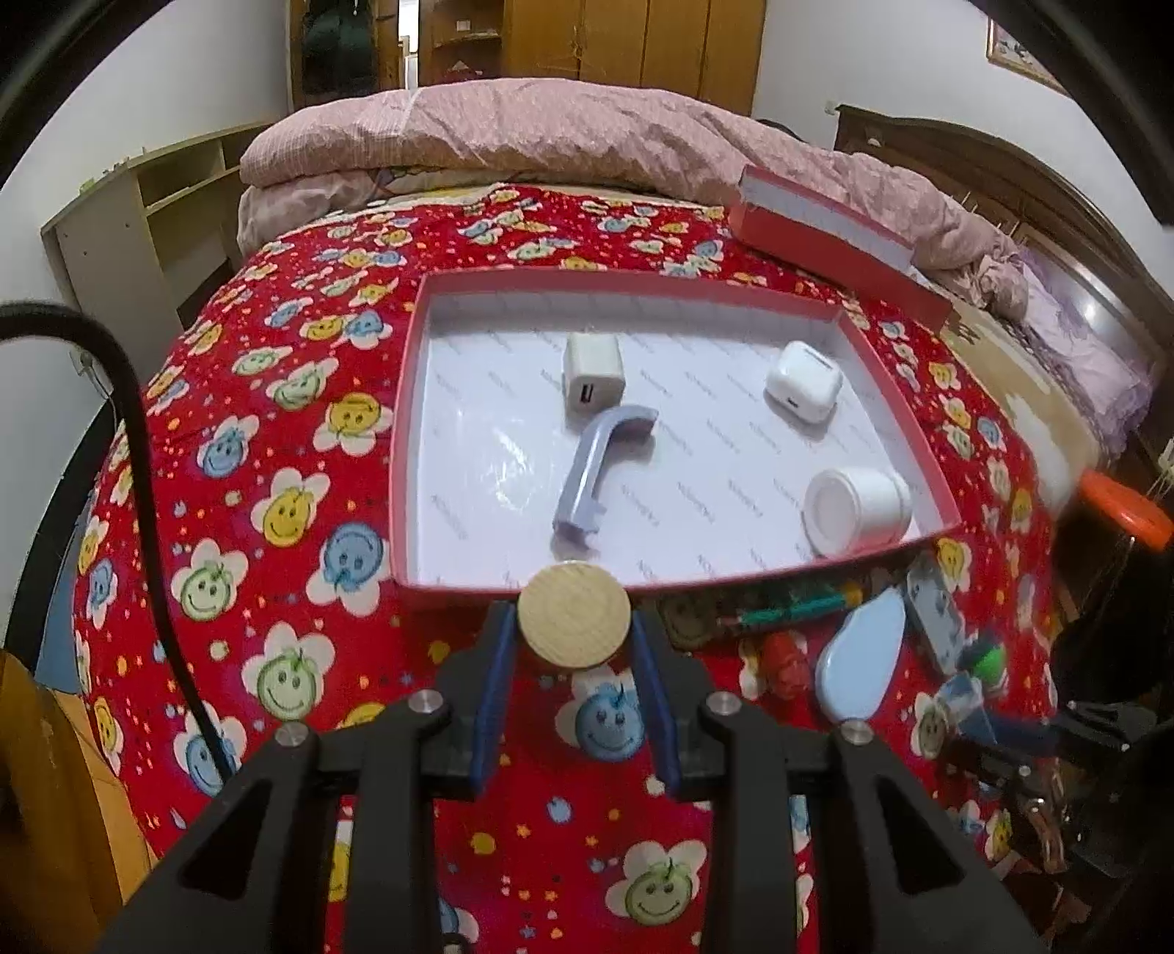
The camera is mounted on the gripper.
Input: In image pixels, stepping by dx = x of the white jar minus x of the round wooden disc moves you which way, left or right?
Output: Right
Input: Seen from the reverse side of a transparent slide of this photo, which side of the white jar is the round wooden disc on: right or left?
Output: Right
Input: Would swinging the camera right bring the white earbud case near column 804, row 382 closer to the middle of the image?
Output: Yes
